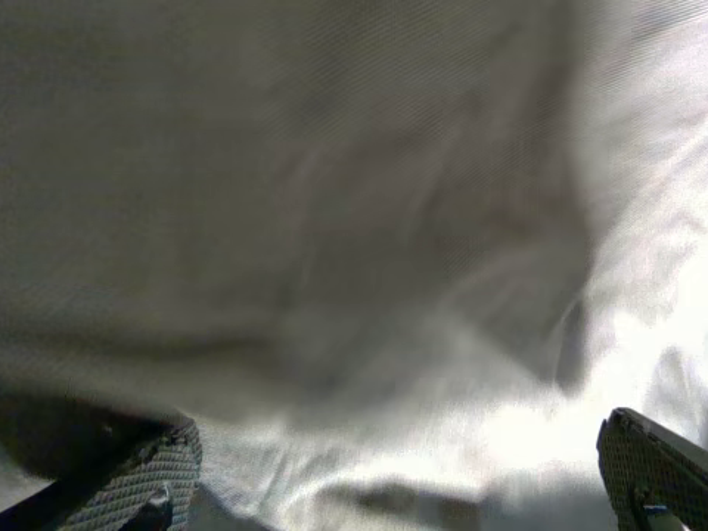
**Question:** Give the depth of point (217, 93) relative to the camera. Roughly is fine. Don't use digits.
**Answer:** Three inches.

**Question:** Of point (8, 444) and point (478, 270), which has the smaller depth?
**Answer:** Point (8, 444).

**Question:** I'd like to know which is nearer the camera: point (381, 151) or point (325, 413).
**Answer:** Point (381, 151).

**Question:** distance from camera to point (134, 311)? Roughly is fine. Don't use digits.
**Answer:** Three inches.

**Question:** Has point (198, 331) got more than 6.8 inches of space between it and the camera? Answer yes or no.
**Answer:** No.

